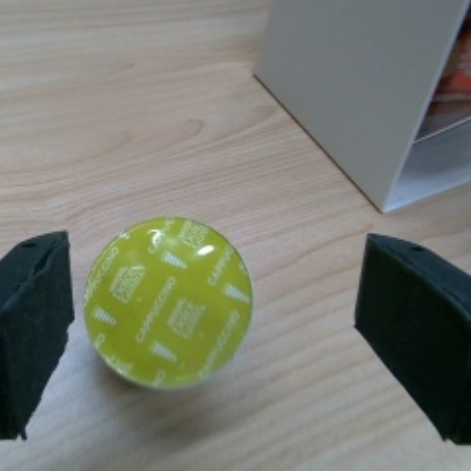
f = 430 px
The physical width of the round yellow foil-topped coffee capsule comes out to five centimetres.
The round yellow foil-topped coffee capsule is at a depth of twelve centimetres.
